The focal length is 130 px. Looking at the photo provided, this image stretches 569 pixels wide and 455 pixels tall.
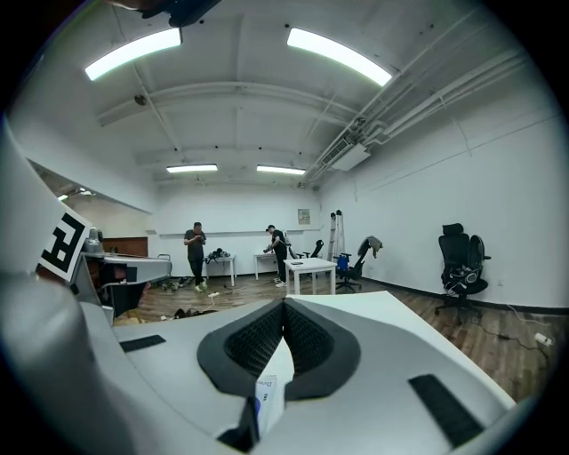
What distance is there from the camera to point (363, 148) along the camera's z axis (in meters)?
2.268

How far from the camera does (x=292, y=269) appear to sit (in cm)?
162.8

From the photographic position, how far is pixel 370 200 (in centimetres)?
279.2

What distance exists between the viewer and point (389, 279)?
2.285 metres

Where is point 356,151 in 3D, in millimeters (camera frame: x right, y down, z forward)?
(1488, -1679, 2377)

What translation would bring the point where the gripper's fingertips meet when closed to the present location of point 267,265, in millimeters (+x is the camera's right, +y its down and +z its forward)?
(-575, 1043, 4096)

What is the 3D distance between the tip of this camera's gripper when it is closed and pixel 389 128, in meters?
2.893

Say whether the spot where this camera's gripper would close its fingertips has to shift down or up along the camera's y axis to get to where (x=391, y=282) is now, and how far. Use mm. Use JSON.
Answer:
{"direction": "down", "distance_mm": 1001}

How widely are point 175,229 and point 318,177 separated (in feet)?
16.014

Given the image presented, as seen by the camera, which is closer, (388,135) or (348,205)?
(388,135)

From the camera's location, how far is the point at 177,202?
3.458 meters

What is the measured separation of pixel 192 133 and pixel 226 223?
2.547 metres

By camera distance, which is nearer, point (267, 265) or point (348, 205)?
point (348, 205)

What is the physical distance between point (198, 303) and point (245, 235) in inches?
92.97

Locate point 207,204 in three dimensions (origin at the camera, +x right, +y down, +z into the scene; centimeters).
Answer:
(-239.1, -81.5, 374.4)

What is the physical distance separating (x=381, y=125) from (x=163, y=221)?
5.934 m

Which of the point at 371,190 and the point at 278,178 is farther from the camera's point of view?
the point at 278,178

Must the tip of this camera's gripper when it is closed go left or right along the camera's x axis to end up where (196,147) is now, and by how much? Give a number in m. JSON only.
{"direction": "left", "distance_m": 2.081}

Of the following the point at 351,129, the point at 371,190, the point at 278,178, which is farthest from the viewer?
the point at 278,178

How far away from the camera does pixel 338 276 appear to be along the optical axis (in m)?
3.427

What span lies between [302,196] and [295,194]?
283 millimetres

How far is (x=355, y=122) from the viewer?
173.9cm

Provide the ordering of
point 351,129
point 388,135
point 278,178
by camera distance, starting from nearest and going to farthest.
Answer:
point 388,135 < point 351,129 < point 278,178

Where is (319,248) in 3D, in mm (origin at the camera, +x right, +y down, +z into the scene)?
(908, 455, 3455)

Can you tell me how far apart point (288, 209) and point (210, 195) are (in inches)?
101.85

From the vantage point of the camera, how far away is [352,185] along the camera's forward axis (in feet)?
10.838

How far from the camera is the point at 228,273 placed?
3767mm
